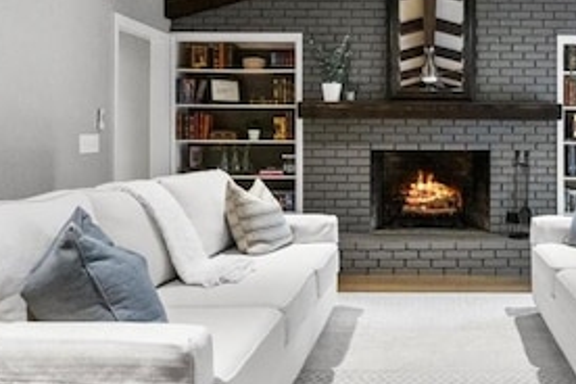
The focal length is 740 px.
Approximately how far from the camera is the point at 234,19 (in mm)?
6662

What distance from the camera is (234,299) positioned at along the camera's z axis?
318cm

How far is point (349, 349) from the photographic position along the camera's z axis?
13.0 ft

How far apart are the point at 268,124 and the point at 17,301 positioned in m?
4.52

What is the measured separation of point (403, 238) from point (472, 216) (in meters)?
0.87

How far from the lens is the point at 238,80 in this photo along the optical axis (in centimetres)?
695

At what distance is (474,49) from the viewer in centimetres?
626

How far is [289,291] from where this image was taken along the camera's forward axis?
10.8 feet

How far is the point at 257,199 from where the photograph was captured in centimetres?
441

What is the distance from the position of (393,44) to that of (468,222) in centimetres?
178

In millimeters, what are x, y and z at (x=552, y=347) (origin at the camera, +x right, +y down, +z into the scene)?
(1390, 826, 3794)

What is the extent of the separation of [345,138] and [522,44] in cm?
176

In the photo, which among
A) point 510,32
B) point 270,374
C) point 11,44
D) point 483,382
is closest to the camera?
point 270,374

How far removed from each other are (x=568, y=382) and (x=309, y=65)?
13.2ft

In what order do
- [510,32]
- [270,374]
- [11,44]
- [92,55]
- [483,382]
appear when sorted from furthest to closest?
[510,32], [92,55], [11,44], [483,382], [270,374]

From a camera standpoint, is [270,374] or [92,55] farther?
[92,55]

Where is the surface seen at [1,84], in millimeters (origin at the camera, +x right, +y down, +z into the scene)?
(-1427, -562, 4144)

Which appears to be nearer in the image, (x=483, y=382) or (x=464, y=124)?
(x=483, y=382)

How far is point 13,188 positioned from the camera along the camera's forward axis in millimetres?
4251

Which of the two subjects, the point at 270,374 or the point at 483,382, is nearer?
the point at 270,374

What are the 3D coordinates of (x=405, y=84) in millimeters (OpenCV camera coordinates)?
(1026, -934, 6353)

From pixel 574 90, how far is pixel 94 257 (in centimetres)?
502

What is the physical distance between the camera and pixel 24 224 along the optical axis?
2.63 m
